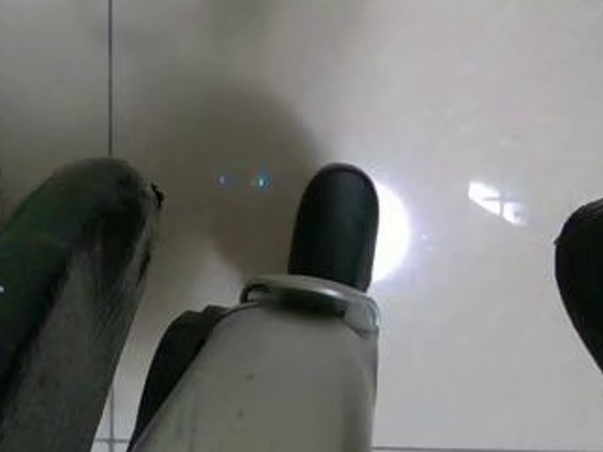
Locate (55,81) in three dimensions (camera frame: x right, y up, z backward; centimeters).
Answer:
(-21.2, 12.4, -63.2)

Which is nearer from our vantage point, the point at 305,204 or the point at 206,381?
the point at 206,381

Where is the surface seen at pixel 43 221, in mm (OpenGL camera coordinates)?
(-27, 1, -78)

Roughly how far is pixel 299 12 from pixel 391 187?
0.167 metres

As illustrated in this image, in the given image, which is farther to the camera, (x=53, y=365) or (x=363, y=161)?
(x=363, y=161)

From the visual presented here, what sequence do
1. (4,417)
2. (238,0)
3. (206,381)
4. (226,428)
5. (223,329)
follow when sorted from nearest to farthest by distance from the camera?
(4,417)
(226,428)
(206,381)
(223,329)
(238,0)

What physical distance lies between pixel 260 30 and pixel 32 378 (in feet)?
1.910

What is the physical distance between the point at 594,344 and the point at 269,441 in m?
0.109

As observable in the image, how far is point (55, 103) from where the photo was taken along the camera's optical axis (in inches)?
25.00

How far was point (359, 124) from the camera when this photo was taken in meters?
0.630

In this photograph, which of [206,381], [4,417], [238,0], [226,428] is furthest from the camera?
[238,0]

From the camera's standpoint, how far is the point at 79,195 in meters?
0.085

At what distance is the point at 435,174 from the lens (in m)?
0.636

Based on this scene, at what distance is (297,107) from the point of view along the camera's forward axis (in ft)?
2.065

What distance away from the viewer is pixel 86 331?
7.7 cm

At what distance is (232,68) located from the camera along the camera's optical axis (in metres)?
0.625

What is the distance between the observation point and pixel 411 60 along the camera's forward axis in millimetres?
620

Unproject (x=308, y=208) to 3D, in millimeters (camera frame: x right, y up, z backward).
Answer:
(5, 15, -633)

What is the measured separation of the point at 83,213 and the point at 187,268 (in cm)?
58.1

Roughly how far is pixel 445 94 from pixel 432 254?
0.137 metres

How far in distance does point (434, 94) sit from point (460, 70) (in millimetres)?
30

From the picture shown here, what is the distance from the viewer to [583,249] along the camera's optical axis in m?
0.096

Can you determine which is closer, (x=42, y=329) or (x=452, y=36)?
(x=42, y=329)
